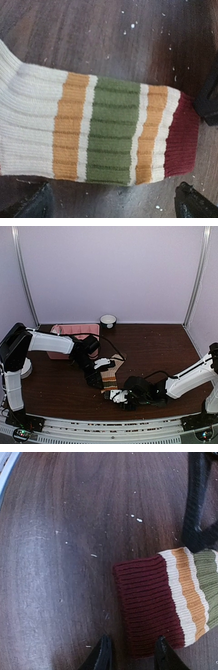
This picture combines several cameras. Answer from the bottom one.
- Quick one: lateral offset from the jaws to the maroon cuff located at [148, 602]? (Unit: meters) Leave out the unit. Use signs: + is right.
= 0.011
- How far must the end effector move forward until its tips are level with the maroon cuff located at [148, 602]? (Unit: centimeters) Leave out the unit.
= 2.4
